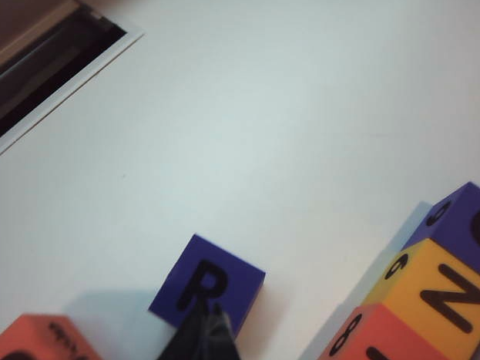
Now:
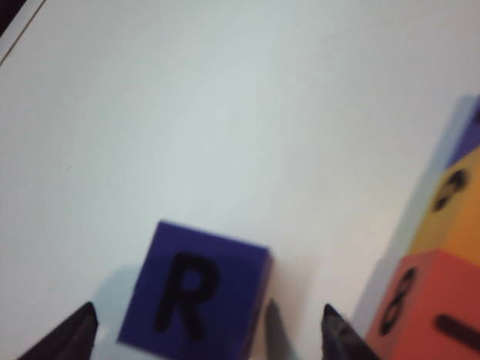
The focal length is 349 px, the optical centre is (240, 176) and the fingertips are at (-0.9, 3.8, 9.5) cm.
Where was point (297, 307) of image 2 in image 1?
[272, 325]
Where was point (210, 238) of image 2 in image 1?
[228, 255]
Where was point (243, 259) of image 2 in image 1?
[248, 275]
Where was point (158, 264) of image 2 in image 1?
[187, 263]
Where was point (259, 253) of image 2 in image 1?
[259, 274]
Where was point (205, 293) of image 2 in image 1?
[216, 292]
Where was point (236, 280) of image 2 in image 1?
[239, 288]
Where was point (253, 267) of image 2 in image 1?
[253, 283]
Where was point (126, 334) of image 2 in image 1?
[155, 307]
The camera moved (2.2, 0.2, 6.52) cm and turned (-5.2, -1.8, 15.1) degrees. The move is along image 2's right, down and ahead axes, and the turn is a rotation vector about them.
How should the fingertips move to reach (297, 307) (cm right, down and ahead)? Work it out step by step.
Same point in image 1: (272, 325)
Lens distortion: small
Corrected for the turn = (272, 325) rotated by (5.2, 1.8, -15.1) degrees = (314, 275)
Disparity in y = 275 - 307 = -32 px
Pixels from centre = 275 - 176 = 99 px
Depth = (focal length · move down - pixels from centre · move ahead) / disparity = (349 · 0.2 - 99 · 6.52) / (-32) = (69.8 - 645.48) / (-32) = -575.68 / (-32) = 18.0 cm
Right of the camera = (x - centre x) · depth / focal length = (297 - 240) · 18.0 / 349 = 2.9 cm
Down from the camera = (y - centre y) · depth / focal length = (307 - 176) · 18.0 / 349 = 6.8 cm
From the fingertips = (right, down, depth) - fingertips = (2.9, 6.8, 18.0) - (-0.9, 3.8, 9.5) = (3.8, 3.0, 8.5) cm
Would closing now pinch that exact spot? no
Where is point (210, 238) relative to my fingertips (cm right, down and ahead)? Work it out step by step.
Same point in image 1: (228, 255)
Lens distortion: small
Corrected for the turn = (228, 255) rotated by (5.2, 1.8, -15.1) degrees = (256, 222)
Disparity in x = 256 - 210 = 46 px
Pixels from centre = 256 - 240 = 16 px
Depth = (focal length · move right - pixels from centre · move ahead) / disparity = (349 · 2.2 - 16 · 6.52) / 46 = (767.8 - 104.32) / 46 = 663.48 / 46 = 14.4 cm
Right of the camera = (x - centre x) · depth / focal length = (210 - 240) · 14.4 / 349 = -1.2 cm
Down from the camera = (y - centre y) · depth / focal length = (238 - 176) · 14.4 / 349 = 2.6 cm
From the fingertips = (right, down, depth) - fingertips = (-1.2, 2.6, 14.4) - (-0.9, 3.8, 9.5) = (-0.3, -1.2, 4.9) cm
Would closing now pinch that exact spot? no
